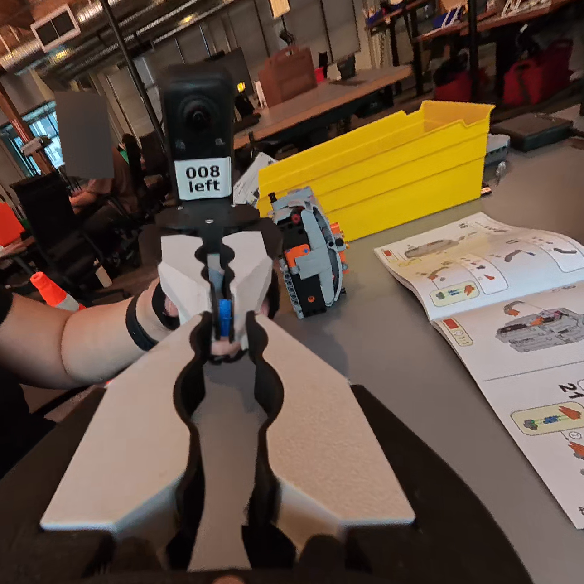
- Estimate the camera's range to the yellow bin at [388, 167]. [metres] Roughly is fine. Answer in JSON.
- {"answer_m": 0.5}
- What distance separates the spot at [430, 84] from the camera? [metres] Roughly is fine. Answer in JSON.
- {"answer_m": 5.7}
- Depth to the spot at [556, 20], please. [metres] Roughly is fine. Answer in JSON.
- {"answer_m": 3.0}
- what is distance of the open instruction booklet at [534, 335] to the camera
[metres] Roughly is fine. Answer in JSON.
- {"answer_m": 0.3}
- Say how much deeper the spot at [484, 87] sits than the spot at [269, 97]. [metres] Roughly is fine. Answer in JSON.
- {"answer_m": 1.4}
